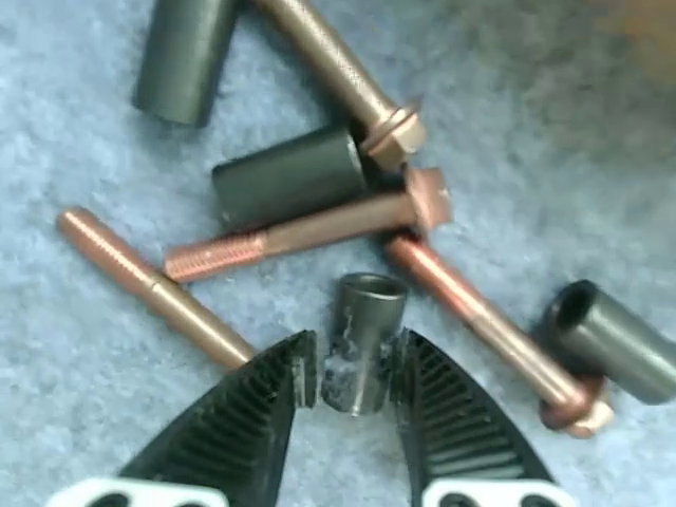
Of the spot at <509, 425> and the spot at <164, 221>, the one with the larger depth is the spot at <164, 221>.
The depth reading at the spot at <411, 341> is 11.6 cm.
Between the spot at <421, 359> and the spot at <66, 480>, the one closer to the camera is the spot at <421, 359>.
